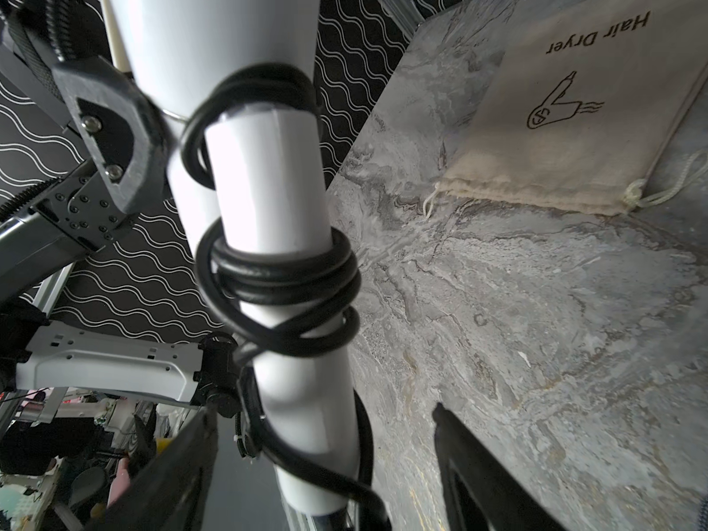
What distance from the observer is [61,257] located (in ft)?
0.81

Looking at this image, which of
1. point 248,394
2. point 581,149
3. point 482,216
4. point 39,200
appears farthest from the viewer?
point 482,216

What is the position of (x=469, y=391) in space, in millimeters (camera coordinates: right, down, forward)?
(108, 112, 297)

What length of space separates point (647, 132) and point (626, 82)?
63 mm

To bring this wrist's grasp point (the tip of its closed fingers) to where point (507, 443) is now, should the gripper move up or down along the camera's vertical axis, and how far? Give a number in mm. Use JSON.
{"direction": "down", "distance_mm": 88}

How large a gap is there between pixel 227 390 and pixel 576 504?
1.266 ft

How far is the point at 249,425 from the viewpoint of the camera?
0.11 metres

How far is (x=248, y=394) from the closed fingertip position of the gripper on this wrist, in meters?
0.04

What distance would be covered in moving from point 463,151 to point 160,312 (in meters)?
0.68

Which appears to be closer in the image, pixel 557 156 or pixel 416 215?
pixel 557 156

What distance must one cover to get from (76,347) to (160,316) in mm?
338

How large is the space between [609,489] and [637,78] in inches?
12.68

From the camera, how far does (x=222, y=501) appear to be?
0.51 m

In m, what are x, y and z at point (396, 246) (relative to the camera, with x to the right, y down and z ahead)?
(0.060, -0.027, 0.447)

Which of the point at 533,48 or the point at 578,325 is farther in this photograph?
the point at 533,48

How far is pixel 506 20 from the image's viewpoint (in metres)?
0.46

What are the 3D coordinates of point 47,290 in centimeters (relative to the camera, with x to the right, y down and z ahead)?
(-58.1, 4.5, 50.8)

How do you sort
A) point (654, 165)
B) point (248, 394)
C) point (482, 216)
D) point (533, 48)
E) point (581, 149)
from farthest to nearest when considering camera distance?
point (533, 48) > point (482, 216) > point (581, 149) > point (654, 165) > point (248, 394)

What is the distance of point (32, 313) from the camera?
31.8 centimetres

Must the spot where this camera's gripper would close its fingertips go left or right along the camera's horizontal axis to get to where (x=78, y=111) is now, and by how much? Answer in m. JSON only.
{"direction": "left", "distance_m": 0.119}

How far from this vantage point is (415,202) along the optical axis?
45.7cm

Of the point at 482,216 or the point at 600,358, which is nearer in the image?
the point at 600,358

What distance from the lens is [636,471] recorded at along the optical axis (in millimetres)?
209

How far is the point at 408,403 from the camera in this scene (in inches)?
13.26

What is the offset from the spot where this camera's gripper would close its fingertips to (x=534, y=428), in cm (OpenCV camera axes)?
(15.0, 7.2, 15.7)

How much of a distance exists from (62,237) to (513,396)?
0.41m

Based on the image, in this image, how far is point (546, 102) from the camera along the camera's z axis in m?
0.35
